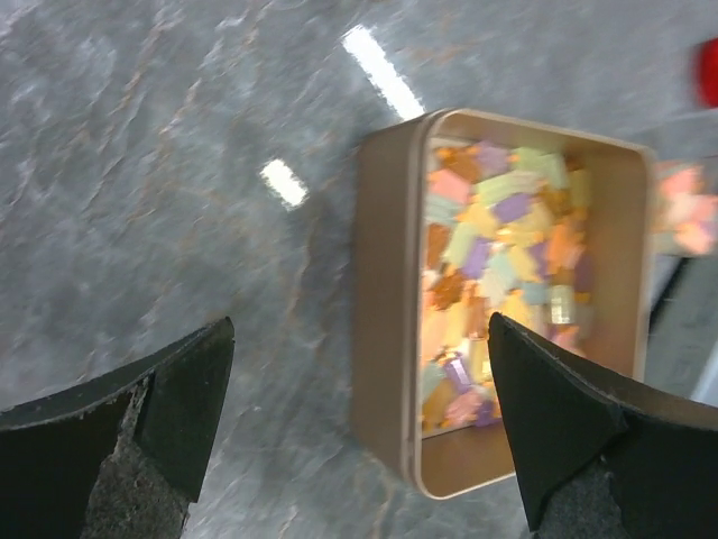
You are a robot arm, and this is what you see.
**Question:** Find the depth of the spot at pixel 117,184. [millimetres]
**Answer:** Roughly 180mm

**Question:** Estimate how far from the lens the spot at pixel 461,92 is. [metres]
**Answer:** Roughly 0.266m

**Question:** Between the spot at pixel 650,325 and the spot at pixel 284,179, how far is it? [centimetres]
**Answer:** Roughly 36.8cm

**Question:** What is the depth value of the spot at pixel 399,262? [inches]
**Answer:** Roughly 7.9in

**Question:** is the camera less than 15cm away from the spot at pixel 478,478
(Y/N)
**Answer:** N

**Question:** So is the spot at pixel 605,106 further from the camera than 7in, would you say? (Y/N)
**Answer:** Y

